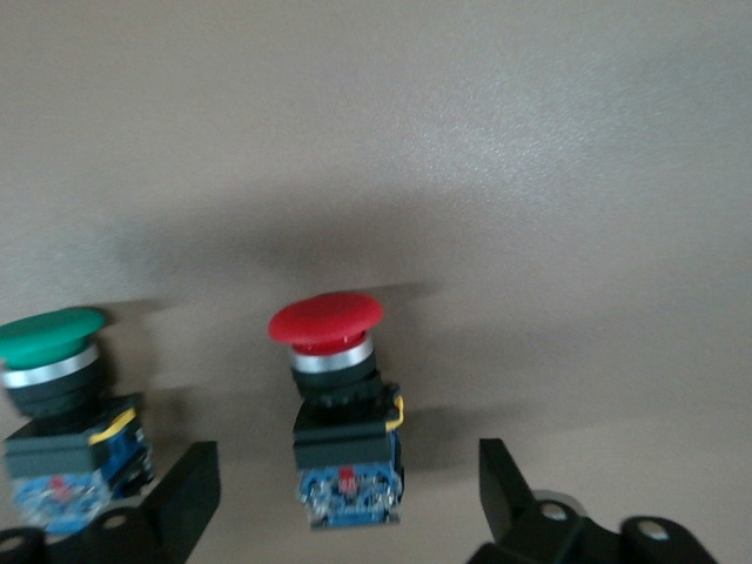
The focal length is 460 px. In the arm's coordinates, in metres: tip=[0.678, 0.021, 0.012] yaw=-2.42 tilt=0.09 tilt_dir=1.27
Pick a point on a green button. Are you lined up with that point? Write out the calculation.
Green button: pixel (59, 401)
Going straight down, the gripper lands at: (348, 449)
Offset right in the image ≈ -0.101 m
Offset up in the image ≈ 0.021 m
Image right, in the arm's axes = (cos(yaw), sin(yaw)) = (cos(-2.42), sin(-2.42)) = (-0.751, -0.661)
Image up, in the arm's axes = (-sin(yaw), cos(yaw)) = (0.661, -0.751)
Move = offset right * image right + offset up * image up = -0.101 * (-0.751, -0.661) + 0.021 * (0.661, -0.751) = (0.090, 0.051) m
New position = tip + move = (0.678, 0.021) + (0.090, 0.051) = (0.768, 0.072) m
Length of the move = sqrt(0.090^2 + 0.051^2) = 0.103 m
Lined up (within 0.02 m)? 0.103 >= 0.02, so no
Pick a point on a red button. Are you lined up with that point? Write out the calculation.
Red button: pixel (338, 405)
Going straight down, the gripper lands at: (348, 449)
Offset right in the image ≈ -0.003 m
Offset up in the image ≈ 0.020 m
Image right, in the arm's axes = (cos(yaw), sin(yaw)) = (cos(-2.42), sin(-2.42)) = (-0.751, -0.661)
Image up, in the arm's axes = (-sin(yaw), cos(yaw)) = (0.661, -0.751)
Move = offset right * image right + offset up * image up = -0.003 * (-0.751, -0.661) + 0.020 * (0.661, -0.751) = (0.015, -0.013) m
New position = tip + move = (0.678, 0.021) + (0.015, -0.013) = (0.693, 0.008) m
Length of the move = sqrt(0.015^2 + (-0.013)^2) = 0.01985 m
Lined up (within 0.02 m)? 0.01985 < 0.02, so yes
